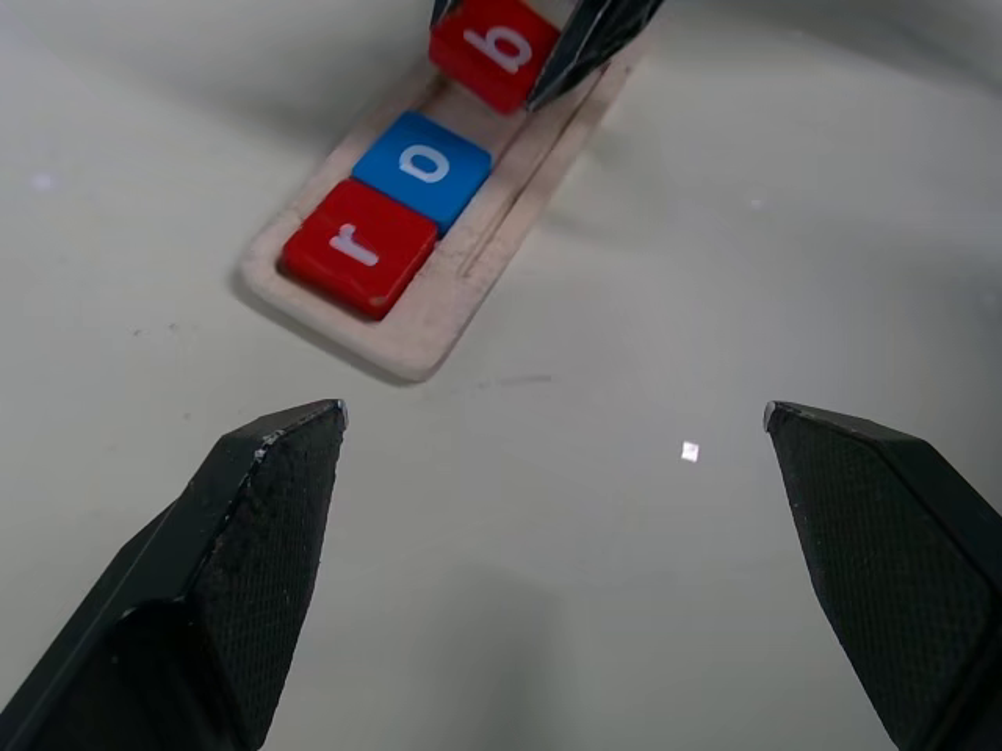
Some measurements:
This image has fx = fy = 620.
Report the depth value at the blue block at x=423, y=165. Roughly 172 millimeters.
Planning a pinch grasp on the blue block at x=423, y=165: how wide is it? Roughly 32 millimeters.
